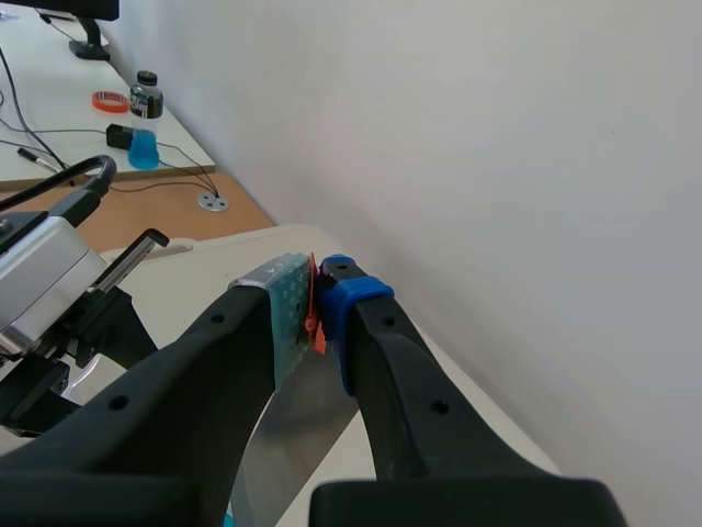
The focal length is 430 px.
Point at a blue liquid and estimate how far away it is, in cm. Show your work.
Pixel: (143, 156)
Edges: (143, 130), (143, 168)
Apparent span = 168 - 130 = 38 px
Actual span ~ 9.0 cm
Distance = focal length * actual span / apparent span = 430 * 9.0 / 38 = 101.8 cm
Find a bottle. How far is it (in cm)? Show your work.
Pixel: (145, 96)
Edges: (145, 168), (147, 70)
Apparent span = sqrt((147 - 145)**2 + (168 - 70)**2) = 98 px
Actual span ~ 22.4 cm
Distance = focal length * actual span / apparent span = 430 * 22.4 / 98 = 98.3 cm
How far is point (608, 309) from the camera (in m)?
0.553
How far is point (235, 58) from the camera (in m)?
1.005
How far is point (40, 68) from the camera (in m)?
1.208
